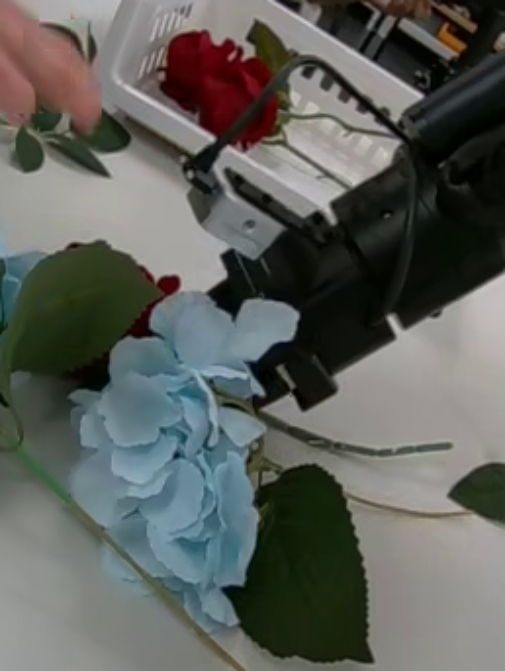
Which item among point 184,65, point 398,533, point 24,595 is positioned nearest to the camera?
point 24,595

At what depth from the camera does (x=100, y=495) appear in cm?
37.6

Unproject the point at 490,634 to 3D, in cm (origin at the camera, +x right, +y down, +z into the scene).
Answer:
(14.3, 18.0, 45.2)

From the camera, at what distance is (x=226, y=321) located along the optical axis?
38.3 cm

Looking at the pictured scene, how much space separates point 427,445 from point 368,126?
0.495 metres

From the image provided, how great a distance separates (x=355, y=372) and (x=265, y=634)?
0.275m

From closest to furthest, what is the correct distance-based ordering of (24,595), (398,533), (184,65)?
(24,595), (398,533), (184,65)

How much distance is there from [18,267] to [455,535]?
329 mm

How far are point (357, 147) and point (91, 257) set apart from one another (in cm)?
62.6

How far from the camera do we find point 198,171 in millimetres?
387

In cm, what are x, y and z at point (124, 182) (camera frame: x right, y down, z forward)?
(-10.7, -12.8, 64.9)

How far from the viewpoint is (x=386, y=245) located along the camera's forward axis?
0.408 m

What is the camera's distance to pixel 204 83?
2.482 feet

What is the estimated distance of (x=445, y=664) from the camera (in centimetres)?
41.8

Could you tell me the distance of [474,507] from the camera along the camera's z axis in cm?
53.5

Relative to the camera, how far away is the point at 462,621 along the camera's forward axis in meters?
0.450

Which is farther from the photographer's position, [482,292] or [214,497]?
[482,292]

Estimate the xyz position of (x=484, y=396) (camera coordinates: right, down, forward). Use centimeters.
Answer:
(20.3, 5.4, 67.0)

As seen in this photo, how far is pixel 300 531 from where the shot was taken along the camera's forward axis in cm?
36.1

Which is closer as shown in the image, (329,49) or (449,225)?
(449,225)

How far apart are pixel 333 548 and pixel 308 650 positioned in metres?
0.049

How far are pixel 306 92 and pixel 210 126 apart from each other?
0.221 m

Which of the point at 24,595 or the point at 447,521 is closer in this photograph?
the point at 24,595
